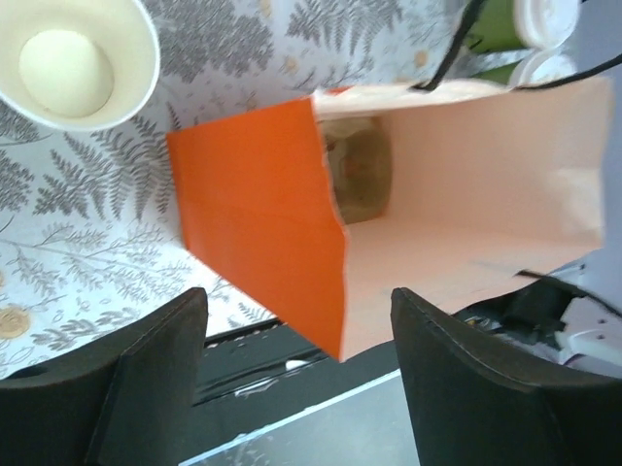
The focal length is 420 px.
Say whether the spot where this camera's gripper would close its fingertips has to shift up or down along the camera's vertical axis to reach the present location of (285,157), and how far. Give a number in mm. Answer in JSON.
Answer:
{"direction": "up", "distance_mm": 53}

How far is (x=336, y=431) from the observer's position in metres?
0.54

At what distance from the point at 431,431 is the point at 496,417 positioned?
4.0 centimetres

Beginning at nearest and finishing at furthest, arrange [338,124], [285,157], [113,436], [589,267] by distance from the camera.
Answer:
[113,436]
[285,157]
[338,124]
[589,267]

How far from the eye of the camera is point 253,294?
25.8cm

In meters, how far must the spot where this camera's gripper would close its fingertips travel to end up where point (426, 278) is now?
0.14

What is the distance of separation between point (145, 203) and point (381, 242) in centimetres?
21.6

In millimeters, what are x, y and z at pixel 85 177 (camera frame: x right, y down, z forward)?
(-192, -48, 352)

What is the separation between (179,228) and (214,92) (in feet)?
0.44

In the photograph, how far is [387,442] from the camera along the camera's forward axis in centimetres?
59.6

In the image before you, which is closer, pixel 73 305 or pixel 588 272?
pixel 73 305

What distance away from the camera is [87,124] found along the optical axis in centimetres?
22.7

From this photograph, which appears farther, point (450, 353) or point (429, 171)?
point (429, 171)

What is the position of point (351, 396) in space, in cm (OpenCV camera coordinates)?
(5.3, 21.5, 54.5)

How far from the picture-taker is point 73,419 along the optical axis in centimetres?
6.2

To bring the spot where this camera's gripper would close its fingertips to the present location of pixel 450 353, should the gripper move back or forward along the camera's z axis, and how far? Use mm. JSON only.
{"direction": "back", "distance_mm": 59}

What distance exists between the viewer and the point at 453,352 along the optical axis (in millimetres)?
88

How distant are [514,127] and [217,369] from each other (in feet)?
1.18

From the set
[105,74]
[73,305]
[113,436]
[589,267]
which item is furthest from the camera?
[589,267]

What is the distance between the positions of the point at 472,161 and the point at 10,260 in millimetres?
384

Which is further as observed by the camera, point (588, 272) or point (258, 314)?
point (588, 272)

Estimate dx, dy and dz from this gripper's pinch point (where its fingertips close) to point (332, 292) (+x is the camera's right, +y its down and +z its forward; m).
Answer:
(0.013, 0.005, 0.028)

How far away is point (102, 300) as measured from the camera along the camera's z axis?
0.38 meters

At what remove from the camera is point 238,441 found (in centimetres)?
46.8

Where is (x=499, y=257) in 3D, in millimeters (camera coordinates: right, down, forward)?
(126, 17, 281)

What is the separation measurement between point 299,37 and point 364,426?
49.4 cm

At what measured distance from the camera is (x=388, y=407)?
0.58m
